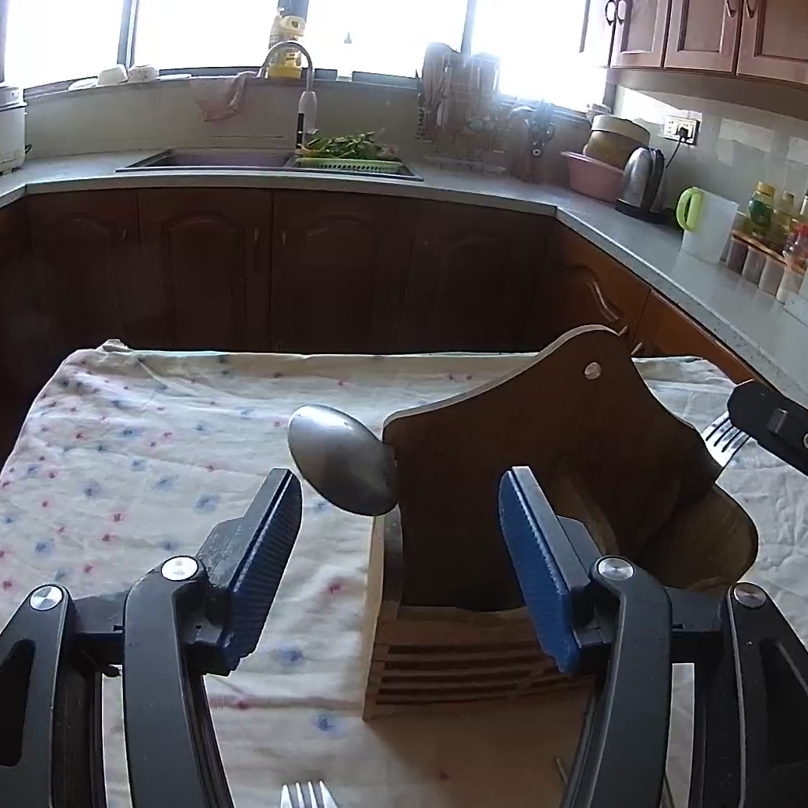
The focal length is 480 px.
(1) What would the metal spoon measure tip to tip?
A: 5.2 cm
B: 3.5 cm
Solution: B
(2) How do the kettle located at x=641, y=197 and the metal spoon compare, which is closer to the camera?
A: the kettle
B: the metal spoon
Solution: B
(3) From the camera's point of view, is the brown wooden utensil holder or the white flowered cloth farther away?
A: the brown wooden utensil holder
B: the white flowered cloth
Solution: B
